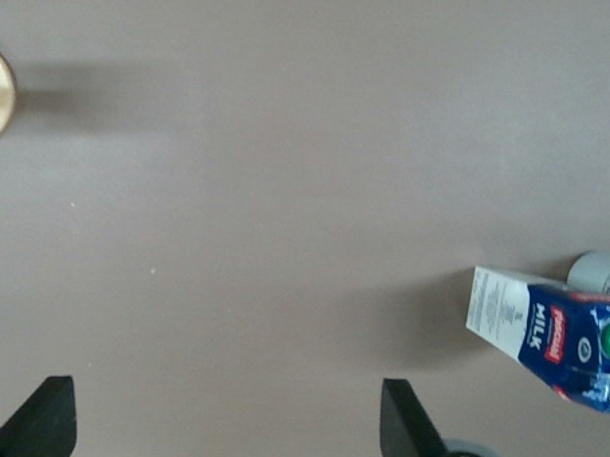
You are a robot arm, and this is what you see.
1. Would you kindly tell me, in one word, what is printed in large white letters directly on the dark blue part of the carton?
Milk
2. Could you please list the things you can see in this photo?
I can see a blue and white carton, part of a pale rounded object beside it, a round-edged object at the left, a bit of something greyish at the bottom, and two dark gripper fingers on a plain surface.
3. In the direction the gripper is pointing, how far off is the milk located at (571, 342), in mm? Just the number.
244
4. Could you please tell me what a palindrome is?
A palindrome is a word or phrase that reads the same forwards and backwards, such as "level".
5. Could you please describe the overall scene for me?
The camera looks down on a mostly empty greyish-brown surface with a few tiny pale specks on it. Most of the objects are near the edges, with a printed carton on the right and a round-edged item partly visible on the left. Dark gripper fingers reach in from the bottom, and soft shadows fall across the surface.
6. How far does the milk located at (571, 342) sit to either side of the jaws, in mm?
right 259
